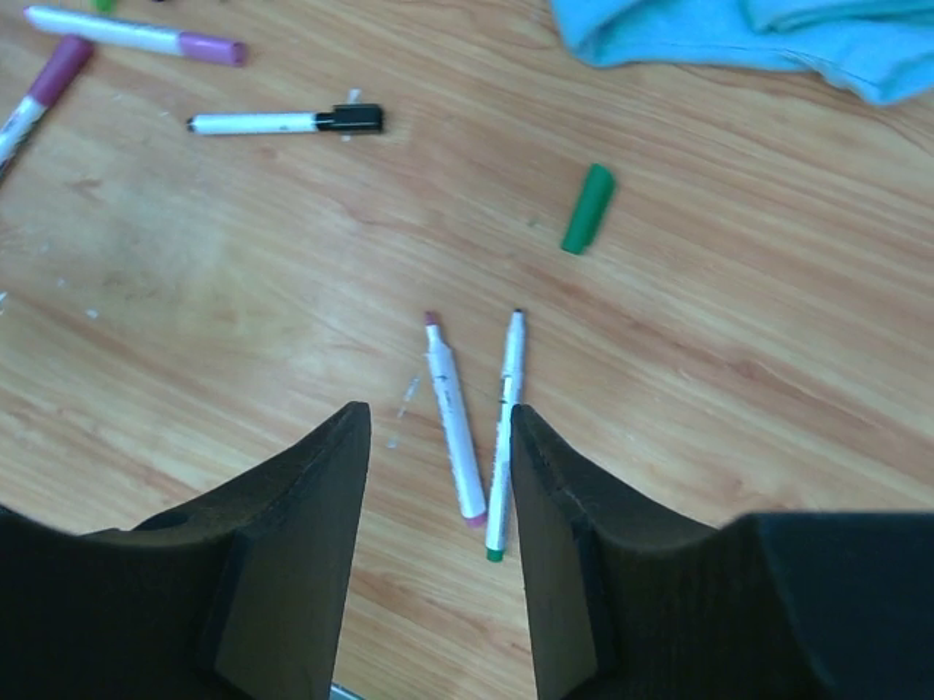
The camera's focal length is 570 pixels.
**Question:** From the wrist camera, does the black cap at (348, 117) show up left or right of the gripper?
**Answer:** Looks like left.

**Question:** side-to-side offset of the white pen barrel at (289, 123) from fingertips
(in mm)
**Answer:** From here, 80 millimetres to the left.

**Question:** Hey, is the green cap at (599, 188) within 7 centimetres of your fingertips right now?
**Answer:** no

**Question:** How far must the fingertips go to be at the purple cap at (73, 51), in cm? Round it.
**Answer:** 30 centimetres away.

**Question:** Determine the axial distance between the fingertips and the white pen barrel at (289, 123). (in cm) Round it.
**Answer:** 19 centimetres forward.

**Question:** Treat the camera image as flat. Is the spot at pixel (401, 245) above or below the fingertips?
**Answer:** The spot at pixel (401, 245) appears above the fingertips in the camera image.

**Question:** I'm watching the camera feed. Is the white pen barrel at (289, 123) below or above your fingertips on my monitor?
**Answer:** The white pen barrel at (289, 123) appears above the fingertips in the image.

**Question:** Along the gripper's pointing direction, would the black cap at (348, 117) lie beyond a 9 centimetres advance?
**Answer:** yes

